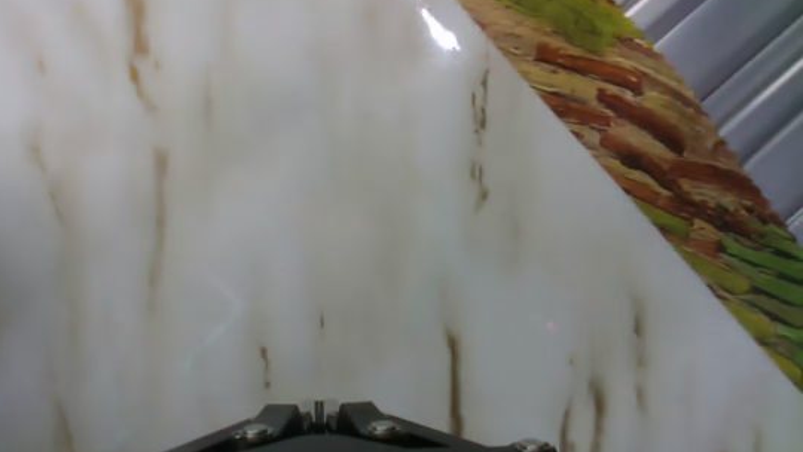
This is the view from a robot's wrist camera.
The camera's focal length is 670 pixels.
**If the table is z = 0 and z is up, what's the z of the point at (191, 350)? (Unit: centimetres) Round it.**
0 cm

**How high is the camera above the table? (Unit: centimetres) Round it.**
35 cm

